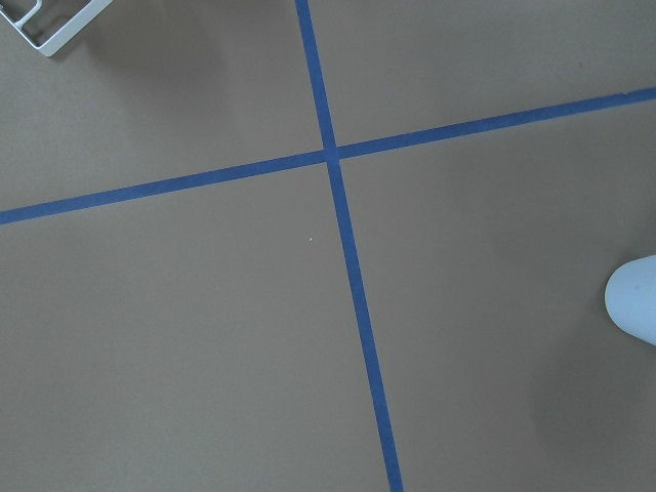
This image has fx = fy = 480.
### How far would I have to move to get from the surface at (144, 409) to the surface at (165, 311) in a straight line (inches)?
Estimated: 3 inches.

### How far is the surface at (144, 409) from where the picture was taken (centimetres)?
Maybe 36 centimetres.

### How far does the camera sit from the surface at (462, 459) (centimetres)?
About 36 centimetres.

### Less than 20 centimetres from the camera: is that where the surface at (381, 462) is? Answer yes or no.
no

